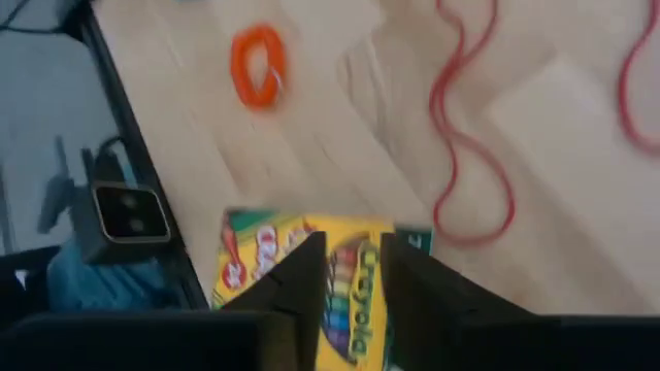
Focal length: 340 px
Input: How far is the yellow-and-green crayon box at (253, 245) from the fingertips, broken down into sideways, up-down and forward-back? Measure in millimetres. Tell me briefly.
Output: 45 millimeters to the left, 25 millimeters down and 42 millimeters forward in the gripper frame.
